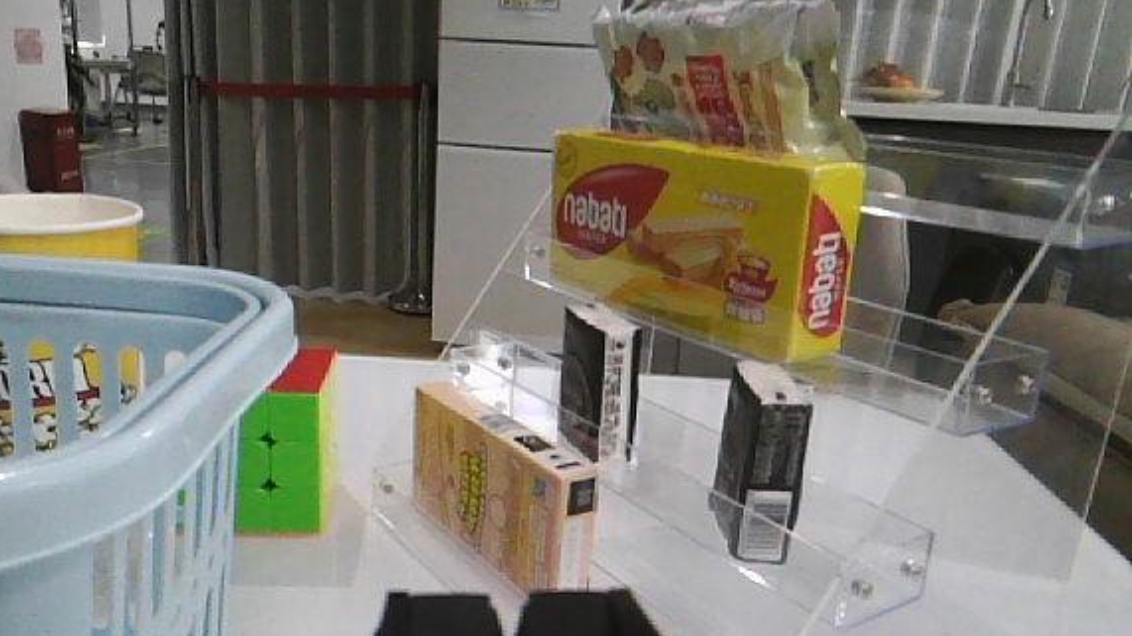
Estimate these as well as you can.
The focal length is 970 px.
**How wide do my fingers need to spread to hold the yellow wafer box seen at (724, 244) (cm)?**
about 9.3cm

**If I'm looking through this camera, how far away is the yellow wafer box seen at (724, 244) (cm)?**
about 48.0cm

